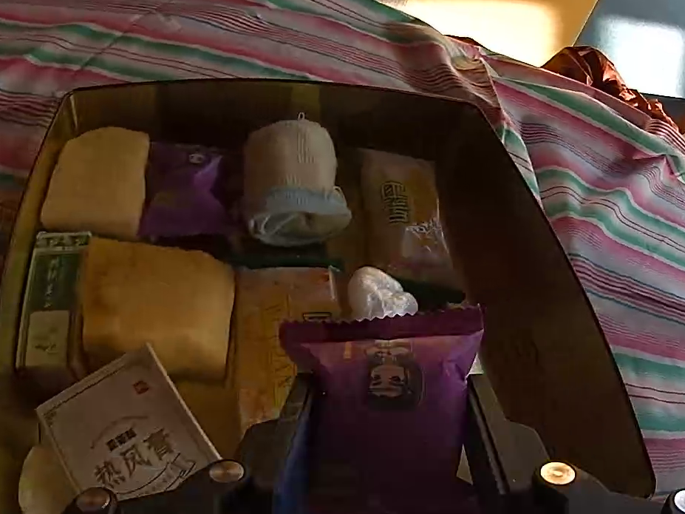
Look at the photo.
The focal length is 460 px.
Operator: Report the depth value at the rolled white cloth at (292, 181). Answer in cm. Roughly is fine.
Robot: approx. 23 cm
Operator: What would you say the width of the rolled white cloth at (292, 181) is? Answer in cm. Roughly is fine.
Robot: approx. 5 cm
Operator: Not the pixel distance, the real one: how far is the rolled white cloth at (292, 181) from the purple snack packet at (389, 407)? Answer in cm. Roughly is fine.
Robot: approx. 15 cm
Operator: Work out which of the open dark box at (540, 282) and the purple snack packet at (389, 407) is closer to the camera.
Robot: the purple snack packet
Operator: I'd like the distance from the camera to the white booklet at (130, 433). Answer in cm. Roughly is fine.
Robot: approx. 12 cm
